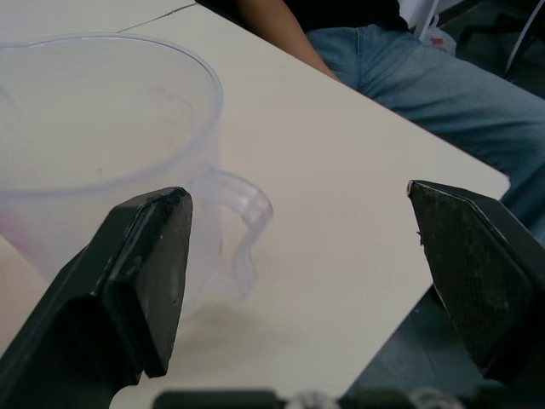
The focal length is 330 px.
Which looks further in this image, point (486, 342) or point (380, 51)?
point (380, 51)

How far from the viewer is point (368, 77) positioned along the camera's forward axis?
70.7 centimetres

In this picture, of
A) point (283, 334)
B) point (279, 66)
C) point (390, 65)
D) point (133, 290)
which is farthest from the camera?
point (390, 65)

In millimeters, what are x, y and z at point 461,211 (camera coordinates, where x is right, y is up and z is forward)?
(42, -2, 74)

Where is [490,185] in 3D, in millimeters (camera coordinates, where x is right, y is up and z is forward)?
(167, 13, 253)

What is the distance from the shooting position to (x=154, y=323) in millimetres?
65

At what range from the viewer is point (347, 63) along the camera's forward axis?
0.72 m

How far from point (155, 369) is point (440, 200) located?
0.08 meters

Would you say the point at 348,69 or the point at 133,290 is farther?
the point at 348,69

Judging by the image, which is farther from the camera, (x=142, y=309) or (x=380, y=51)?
(x=380, y=51)

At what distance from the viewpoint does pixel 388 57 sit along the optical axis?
2.321 ft

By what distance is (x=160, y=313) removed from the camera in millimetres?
68

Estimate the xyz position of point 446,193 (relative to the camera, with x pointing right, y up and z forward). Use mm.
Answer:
(43, 2, 81)

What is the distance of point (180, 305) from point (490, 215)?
0.240 ft

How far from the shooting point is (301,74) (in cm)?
35.0

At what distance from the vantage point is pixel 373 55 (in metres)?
0.72

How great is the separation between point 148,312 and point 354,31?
81.5 centimetres

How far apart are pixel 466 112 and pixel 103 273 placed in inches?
27.87

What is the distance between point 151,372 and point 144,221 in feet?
0.10

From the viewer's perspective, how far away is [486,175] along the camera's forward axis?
0.860 feet

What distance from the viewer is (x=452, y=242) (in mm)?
78

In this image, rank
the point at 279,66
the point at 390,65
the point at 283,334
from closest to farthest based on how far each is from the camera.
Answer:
the point at 283,334
the point at 279,66
the point at 390,65
